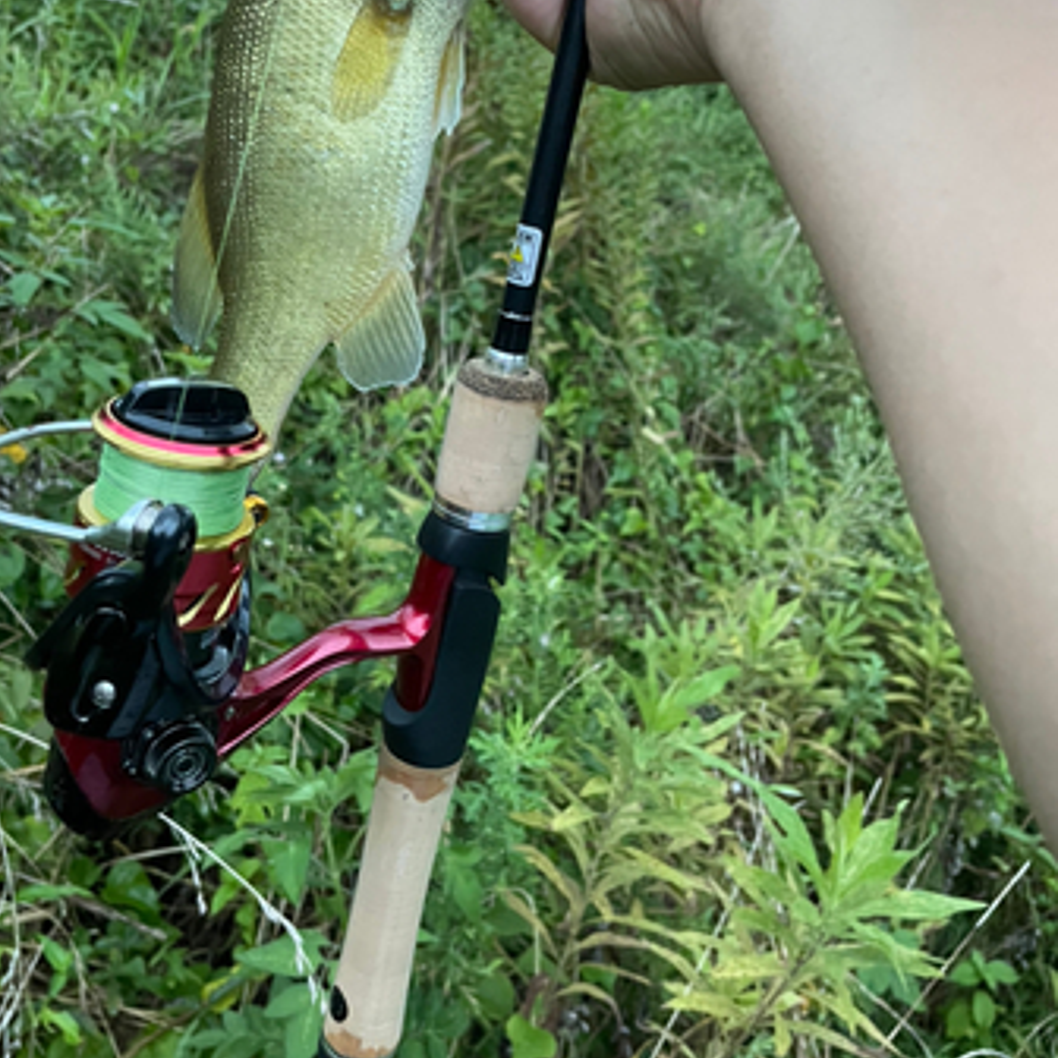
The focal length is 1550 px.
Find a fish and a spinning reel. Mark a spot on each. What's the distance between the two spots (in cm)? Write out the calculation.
Fish: at (338, 83), depth ~ 46.7 cm
Spinning reel: at (171, 606), depth ~ 38.7 cm
Gap across the image ~ 15.0 cm
Depth gap = 46.7 - 38.7 = 8.0 cm
Distance = sqrt(gap across the image**2 + depth gap**2) = sqrt(15.0**2 + 8.0**2) = 17.0 cm
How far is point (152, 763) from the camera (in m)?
0.402
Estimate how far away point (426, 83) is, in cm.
46.8
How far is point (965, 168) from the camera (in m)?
0.350
